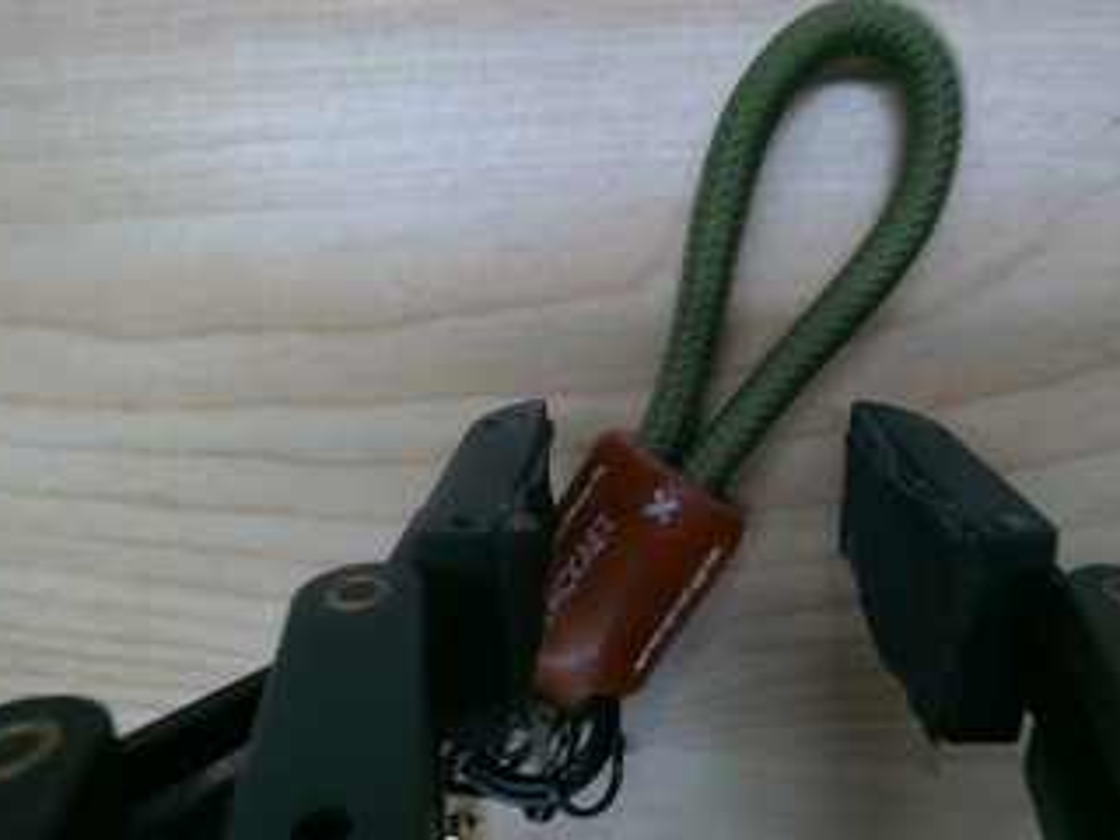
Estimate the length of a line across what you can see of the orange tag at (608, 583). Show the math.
True size ≈ 3.7 cm
Endpoints: (540, 687), (679, 478)
Size in the image = √((679 − 540)² + (687 − 478)²) = 251 px
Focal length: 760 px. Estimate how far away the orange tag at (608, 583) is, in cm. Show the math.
Depth = focal length × true size ÷ size in the image = 760 × 3.7 ÷ 251 = 11.2 cm
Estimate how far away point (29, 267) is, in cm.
12.6
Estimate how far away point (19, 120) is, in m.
0.122
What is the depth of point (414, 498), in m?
0.121
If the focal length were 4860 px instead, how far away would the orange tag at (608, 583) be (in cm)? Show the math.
Depth = focal length × true size ÷ size in the image = 4860 × 3.7 ÷ 251 = 71.6 cm
